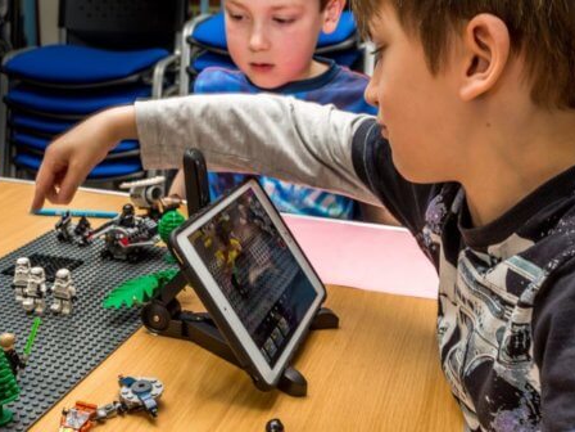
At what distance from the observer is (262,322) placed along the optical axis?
695mm

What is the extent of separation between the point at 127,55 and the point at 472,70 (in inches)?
71.7

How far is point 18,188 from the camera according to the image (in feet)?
4.05

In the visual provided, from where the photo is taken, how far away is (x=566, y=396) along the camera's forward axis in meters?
0.44

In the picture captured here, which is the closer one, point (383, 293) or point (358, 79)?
point (383, 293)

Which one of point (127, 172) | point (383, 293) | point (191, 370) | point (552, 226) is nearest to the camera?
point (552, 226)

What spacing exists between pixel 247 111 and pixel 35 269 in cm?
33

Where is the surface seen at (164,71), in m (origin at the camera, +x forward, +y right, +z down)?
(2.21, -0.39, -0.46)

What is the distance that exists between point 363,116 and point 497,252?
1.12 feet

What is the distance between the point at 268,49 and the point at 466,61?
32.5 inches

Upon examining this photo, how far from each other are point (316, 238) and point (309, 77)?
496 millimetres

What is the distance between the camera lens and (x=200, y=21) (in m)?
2.12

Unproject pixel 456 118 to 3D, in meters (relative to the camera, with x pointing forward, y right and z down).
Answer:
(0.58, 0.14, -0.08)

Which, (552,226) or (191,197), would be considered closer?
(552,226)

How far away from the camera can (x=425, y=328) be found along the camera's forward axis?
2.66 feet

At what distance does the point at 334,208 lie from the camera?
1286mm

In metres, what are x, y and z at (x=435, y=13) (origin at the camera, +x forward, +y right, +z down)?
(0.56, 0.12, -0.16)

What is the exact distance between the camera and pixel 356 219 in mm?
1363

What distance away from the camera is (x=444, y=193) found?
0.75 meters

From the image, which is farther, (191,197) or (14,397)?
(191,197)

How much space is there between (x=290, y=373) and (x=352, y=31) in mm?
1329

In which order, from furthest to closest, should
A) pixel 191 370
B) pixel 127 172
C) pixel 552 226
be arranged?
pixel 127 172 > pixel 191 370 > pixel 552 226

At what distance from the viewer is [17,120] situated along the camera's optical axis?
2190mm
